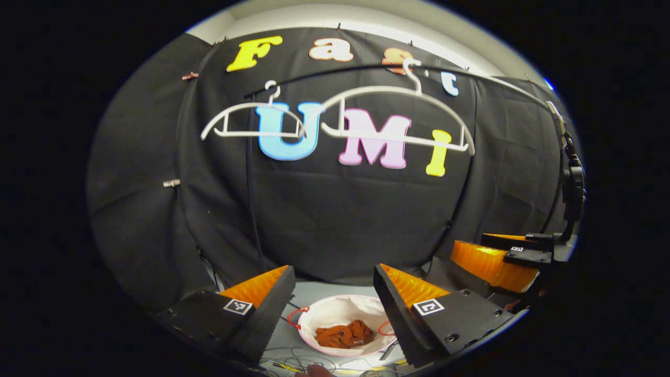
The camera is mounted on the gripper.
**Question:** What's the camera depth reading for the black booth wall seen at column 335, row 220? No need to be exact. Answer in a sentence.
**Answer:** In camera coordinates, the black booth wall seen at column 335, row 220 has a depth of 84 cm.

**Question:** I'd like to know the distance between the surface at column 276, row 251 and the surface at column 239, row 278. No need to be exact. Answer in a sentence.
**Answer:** The 3D distance between the surface at column 276, row 251 and the surface at column 239, row 278 comes to 51 cm.

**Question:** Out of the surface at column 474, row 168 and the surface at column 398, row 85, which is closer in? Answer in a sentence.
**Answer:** Measured from the camera, the closer of the surface at column 474, row 168 and the surface at column 398, row 85 is the surface at column 398, row 85.

